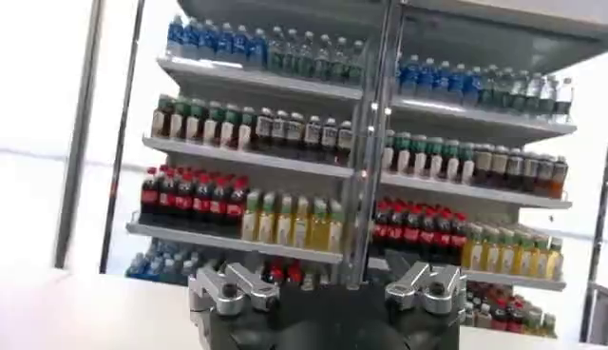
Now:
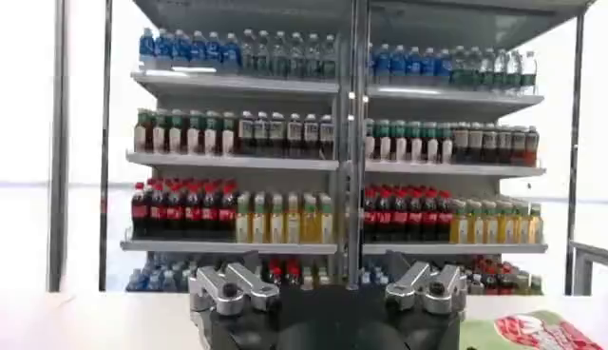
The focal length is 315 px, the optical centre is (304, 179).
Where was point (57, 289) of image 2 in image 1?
[60, 264]
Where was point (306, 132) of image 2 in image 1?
[324, 136]
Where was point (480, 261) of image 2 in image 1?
[490, 290]
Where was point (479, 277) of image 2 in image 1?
[487, 307]
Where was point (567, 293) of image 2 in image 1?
[582, 339]
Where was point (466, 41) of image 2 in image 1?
[500, 61]
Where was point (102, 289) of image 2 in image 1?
[102, 271]
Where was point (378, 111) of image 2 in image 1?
[400, 123]
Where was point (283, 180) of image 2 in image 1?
[295, 182]
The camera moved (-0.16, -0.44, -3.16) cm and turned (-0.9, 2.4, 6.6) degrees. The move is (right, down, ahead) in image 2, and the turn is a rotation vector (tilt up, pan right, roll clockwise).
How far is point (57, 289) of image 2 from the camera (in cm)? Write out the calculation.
Same point in image 1: (60, 264)
Lens distortion: small
With the camera's turn undone = (60, 264) rotated by (0.9, -2.4, -6.6) degrees = (51, 290)
Parallax in x = 51 - 57 = -6 px, too small to triangulate
Depth by eye: about 178.4 cm
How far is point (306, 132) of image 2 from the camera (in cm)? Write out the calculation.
Same point in image 1: (324, 136)
Lens distortion: small
With the camera's turn undone = (324, 136) rotated by (0.9, -2.4, -6.6) degrees = (305, 130)
Parallax in y = 130 - 132 = -2 px, too small to triangulate
Depth by eye: about 139.0 cm
